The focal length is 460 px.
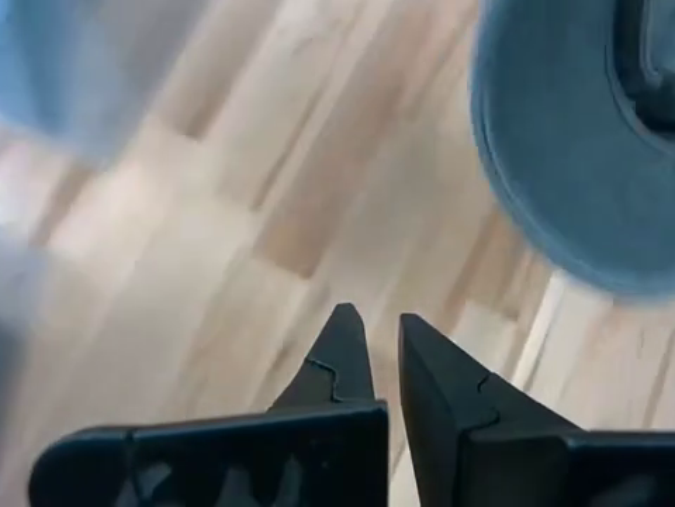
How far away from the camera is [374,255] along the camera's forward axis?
26.9 cm

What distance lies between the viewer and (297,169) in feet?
0.894

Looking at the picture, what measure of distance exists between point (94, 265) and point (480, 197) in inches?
8.88

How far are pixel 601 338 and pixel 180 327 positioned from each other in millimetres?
251

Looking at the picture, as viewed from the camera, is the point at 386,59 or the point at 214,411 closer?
the point at 214,411

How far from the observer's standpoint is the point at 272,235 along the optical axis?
0.869ft

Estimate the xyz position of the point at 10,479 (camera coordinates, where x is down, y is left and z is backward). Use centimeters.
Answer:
(11.2, 16.1, -23.3)

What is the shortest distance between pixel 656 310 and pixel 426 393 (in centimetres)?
27.7

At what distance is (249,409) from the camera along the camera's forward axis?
249 mm

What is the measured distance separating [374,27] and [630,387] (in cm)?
28.0

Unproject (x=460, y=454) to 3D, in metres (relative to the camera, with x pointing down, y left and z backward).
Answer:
(0.028, -0.017, -0.062)

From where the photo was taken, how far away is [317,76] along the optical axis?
0.929 ft

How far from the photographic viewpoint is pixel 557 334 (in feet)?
0.889

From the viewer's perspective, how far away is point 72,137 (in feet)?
0.863

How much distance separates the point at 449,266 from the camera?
0.272 metres

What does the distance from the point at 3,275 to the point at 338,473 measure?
0.265 m

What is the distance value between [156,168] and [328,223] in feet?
0.334

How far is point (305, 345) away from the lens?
10.11 inches

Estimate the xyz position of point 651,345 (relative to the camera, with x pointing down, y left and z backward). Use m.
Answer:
(0.059, -0.201, -0.275)

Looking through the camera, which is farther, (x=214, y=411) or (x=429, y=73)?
(x=429, y=73)
